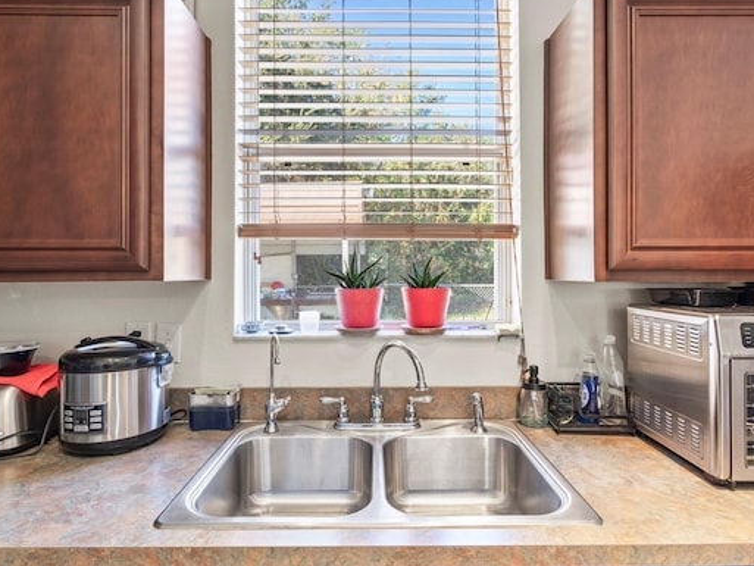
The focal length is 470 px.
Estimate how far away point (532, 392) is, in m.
1.488
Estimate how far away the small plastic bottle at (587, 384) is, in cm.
148.2
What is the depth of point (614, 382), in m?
1.503
